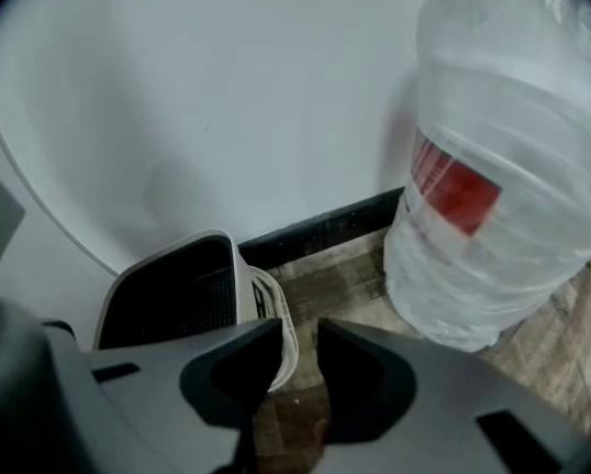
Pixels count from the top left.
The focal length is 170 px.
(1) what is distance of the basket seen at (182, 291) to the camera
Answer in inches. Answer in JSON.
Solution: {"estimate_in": 9.7}
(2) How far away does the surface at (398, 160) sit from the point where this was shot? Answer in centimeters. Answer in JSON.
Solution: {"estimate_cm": 26.7}
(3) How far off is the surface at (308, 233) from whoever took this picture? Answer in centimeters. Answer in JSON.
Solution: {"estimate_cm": 33.4}
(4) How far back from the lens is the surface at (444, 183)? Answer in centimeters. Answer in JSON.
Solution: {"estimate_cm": 11.3}
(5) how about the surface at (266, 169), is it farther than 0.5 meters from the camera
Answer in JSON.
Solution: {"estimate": false}
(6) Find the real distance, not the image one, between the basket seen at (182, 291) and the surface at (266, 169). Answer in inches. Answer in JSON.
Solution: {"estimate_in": 9.7}
